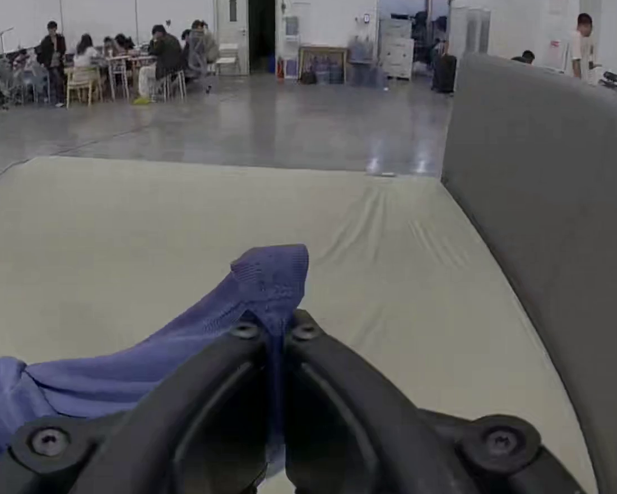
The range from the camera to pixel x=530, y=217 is 64.3 cm.
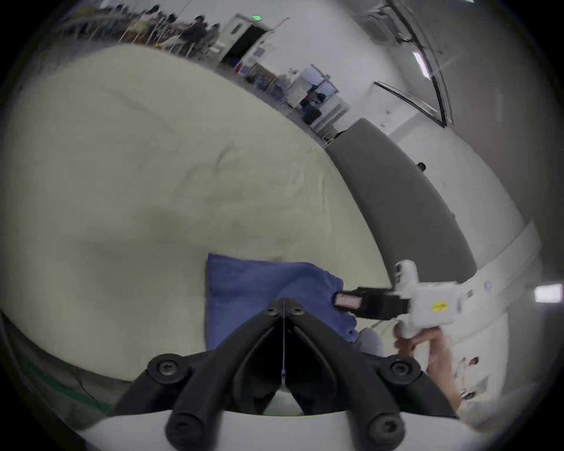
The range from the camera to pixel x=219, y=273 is 20.7 cm.
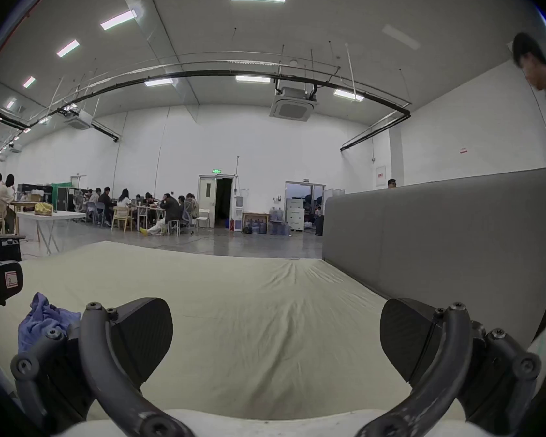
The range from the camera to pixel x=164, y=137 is 655.9 cm.
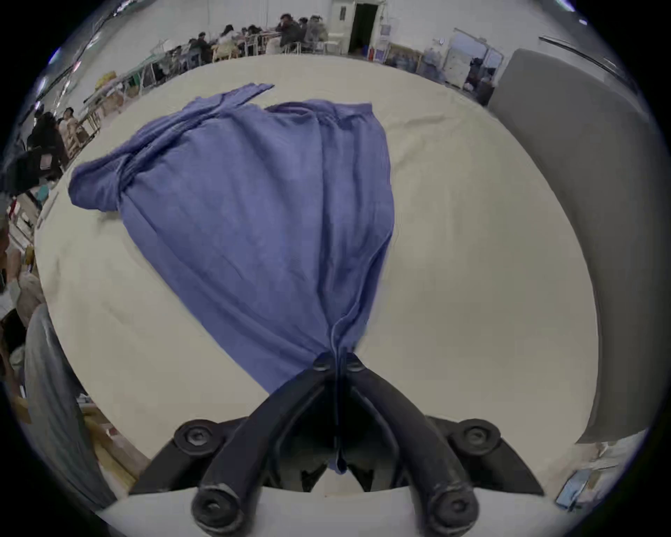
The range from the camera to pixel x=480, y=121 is 42.0 cm.
